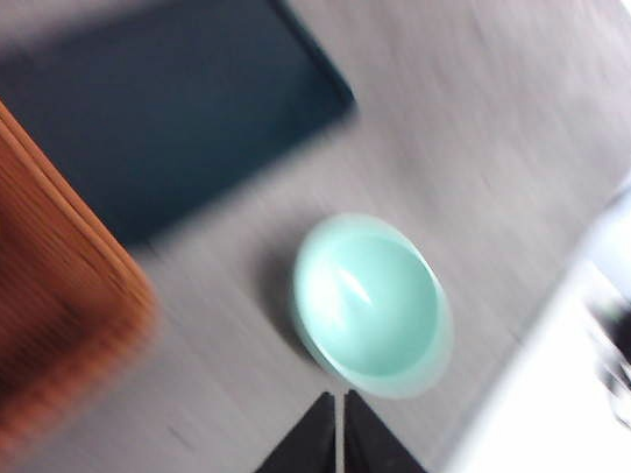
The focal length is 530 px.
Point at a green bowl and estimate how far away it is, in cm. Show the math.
Location: (371, 315)
Opposite edges: (315, 228), (423, 389)
Apparent size = √((423 − 315)² + (389 − 228)²) = 194 px
Real size ≈ 16.4 cm
Depth = focal length × real size / apparent size = 530 × 16.4 / 194 = 44.8 cm
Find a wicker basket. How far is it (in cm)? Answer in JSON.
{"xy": [56, 302], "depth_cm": 33.0}
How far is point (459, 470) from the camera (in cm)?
43.2
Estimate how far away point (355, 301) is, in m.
0.439
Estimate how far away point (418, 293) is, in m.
0.429
